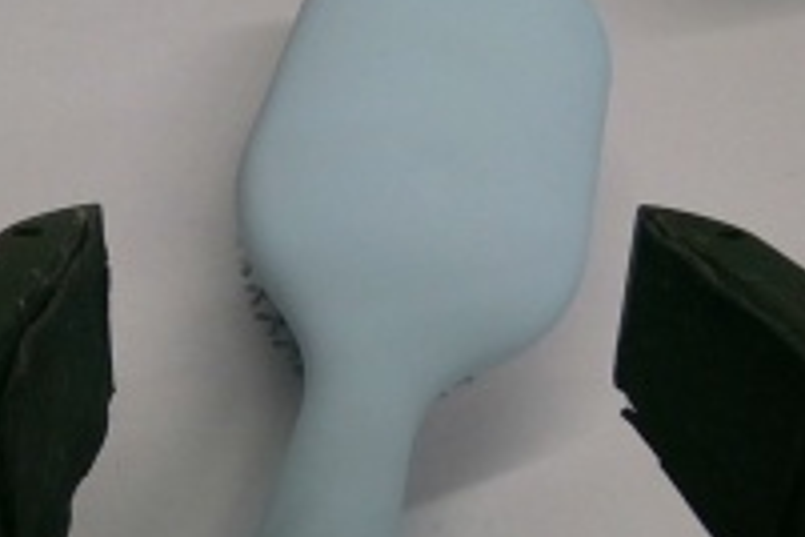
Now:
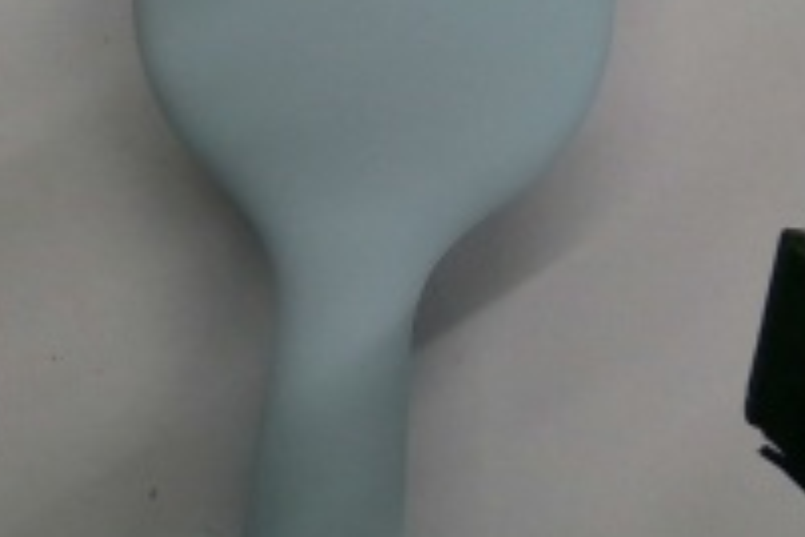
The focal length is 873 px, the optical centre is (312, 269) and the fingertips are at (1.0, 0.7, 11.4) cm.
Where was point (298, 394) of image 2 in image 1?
[320, 430]
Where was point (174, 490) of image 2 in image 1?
out of view
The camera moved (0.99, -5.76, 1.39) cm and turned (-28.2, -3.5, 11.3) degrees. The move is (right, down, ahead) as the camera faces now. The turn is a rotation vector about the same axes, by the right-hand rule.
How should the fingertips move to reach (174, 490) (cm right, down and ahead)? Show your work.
Match in image 1: out of view, so can't triangulate
Depth ~ 14.8 cm
Right of the camera = (x - centre x) * depth / focal length = (174 - 312) * 14.8 / 873 = -2.3 cm
Down from the camera = (y - centre y) * depth / focal length = (490 - 269) * 14.8 / 873 = 3.7 cm
From the fingertips = (right, down, depth) - fingertips = (-2.3, 3.7, 14.8) - (1.0, 0.7, 11.4) = (-3.3, 3.0, 3.4) cm
Between the fingers? no
